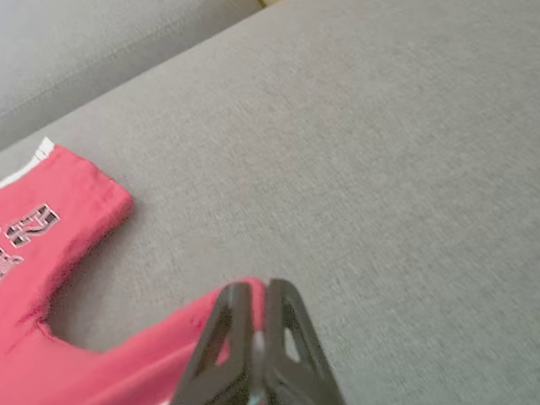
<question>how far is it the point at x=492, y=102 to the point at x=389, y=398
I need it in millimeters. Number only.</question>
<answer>177</answer>
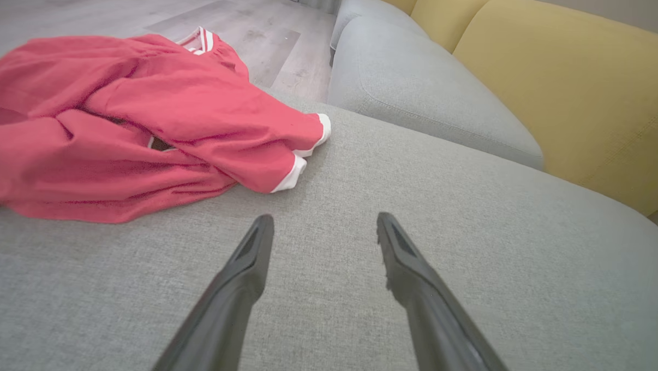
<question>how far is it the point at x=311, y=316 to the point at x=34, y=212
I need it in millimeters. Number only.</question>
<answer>194</answer>
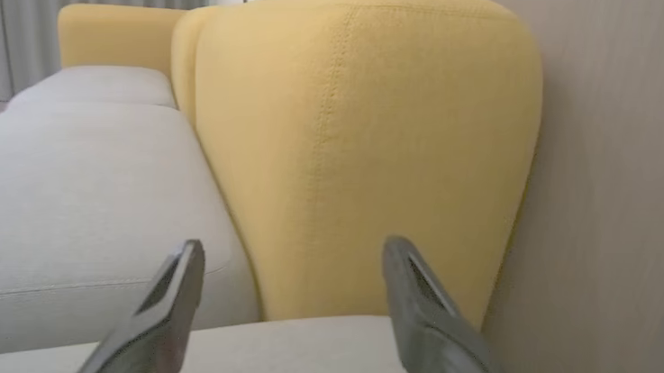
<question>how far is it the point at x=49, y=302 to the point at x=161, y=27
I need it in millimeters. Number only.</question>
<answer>2378</answer>
